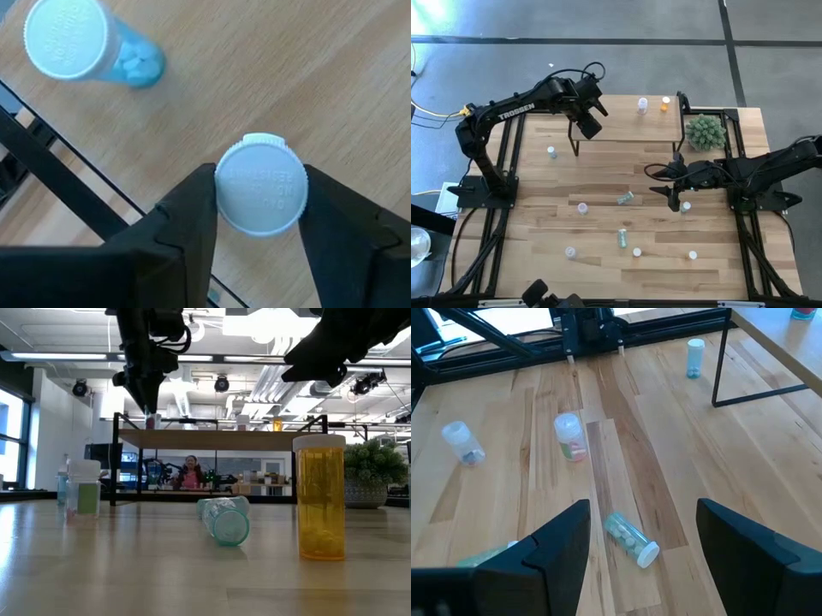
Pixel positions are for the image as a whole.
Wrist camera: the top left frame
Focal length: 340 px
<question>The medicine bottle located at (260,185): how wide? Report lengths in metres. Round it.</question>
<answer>Looks like 0.03 m.</answer>
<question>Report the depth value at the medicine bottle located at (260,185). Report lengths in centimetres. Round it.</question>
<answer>It's 10 cm away.</answer>
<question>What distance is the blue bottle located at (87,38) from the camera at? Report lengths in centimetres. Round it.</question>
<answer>9 cm, roughly.</answer>
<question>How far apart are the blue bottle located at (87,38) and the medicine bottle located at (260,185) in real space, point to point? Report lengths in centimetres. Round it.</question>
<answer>The distance is about 6 cm.</answer>
